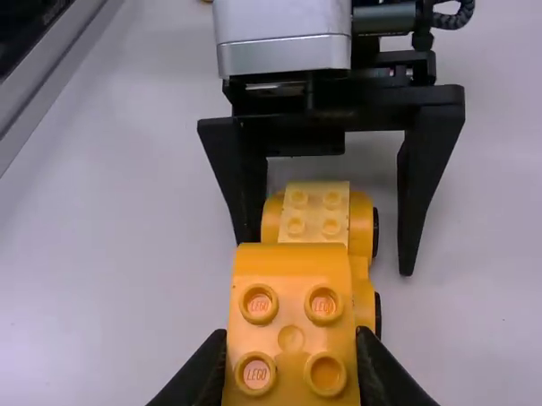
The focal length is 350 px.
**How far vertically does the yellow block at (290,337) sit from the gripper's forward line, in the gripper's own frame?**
0.4 in up

